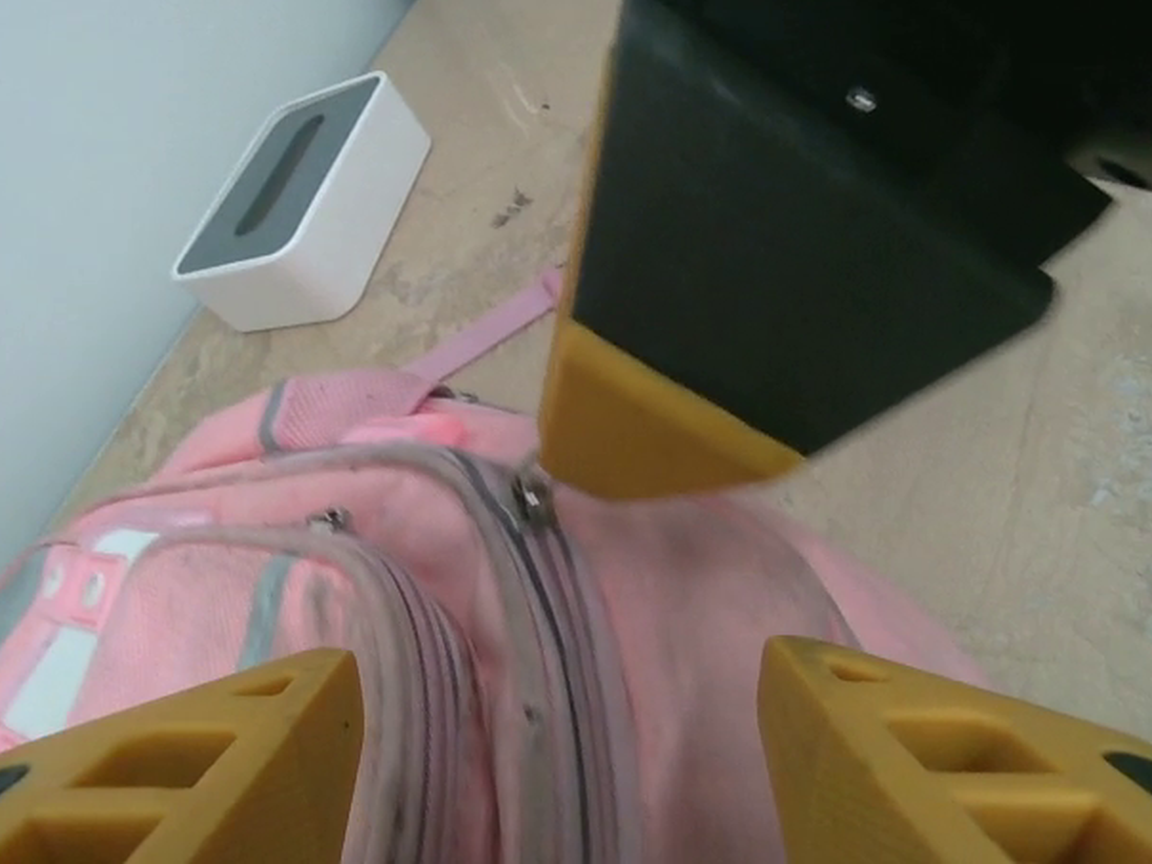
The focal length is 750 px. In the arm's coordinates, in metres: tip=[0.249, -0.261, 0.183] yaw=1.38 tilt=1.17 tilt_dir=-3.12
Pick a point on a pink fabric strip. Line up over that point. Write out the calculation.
Pink fabric strip: pixel (536, 300)
Spot straight below the gripper: (833, 855)
Error right in the image: about -0.097 m
Error up in the image: about 0.266 m
Image right, in the arm's axes = (cos(yaw), sin(yaw)) = (cos(1.38), sin(1.38)) = (0.190, 0.982)
Image up, in the arm's axes = (-sin(yaw), cos(yaw)) = (-0.982, 0.190)
Move = error right * image right + error up * image up = -0.097 * (0.190, 0.982) + 0.266 * (-0.982, 0.190) = (-0.280, -0.045) m
Goal = tip + move = (0.249, -0.261) + (-0.280, -0.045) = (-0.031, -0.306) m
Distance to move = sqrt((-0.280)^2 + (-0.045)^2) = 0.284 m
Already lined up (within 0.02 m)? 0.284 >= 0.02, so no
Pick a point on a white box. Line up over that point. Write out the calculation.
White box: pixel (285, 248)
Spot straight below the gripper: (833, 855)
Error right in the image: about -0.233 m
Error up in the image: about 0.315 m
Image right, in the arm's axes = (cos(yaw), sin(yaw)) = (cos(1.38), sin(1.38)) = (0.190, 0.982)
Image up, in the arm's axes = (-sin(yaw), cos(yaw)) = (-0.982, 0.190)
Move = error right * image right + error up * image up = -0.233 * (0.190, 0.982) + 0.315 * (-0.982, 0.190) = (-0.354, -0.169) m
Goal = tip + move = (0.249, -0.261) + (-0.354, -0.169) = (-0.105, -0.430) m
Distance to move = sqrt((-0.354)^2 + (-0.169)^2) = 0.392 m
Already lined up (within 0.02 m)? 0.392 >= 0.02, so no
